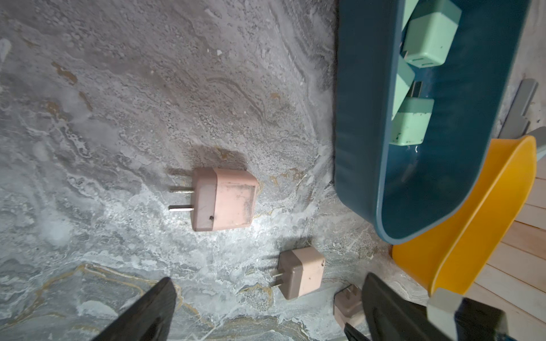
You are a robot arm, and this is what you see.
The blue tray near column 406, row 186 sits 9.1 in from the gripper's fingertips.
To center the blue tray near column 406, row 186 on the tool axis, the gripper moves 6.9 in to the right and 1.4 in down.
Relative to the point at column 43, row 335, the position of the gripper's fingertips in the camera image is higher.
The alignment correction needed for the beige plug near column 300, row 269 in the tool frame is 1.2 in to the right and 3.1 in down.
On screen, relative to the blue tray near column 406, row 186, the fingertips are lower.
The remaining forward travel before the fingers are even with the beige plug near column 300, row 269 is 2.6 in.
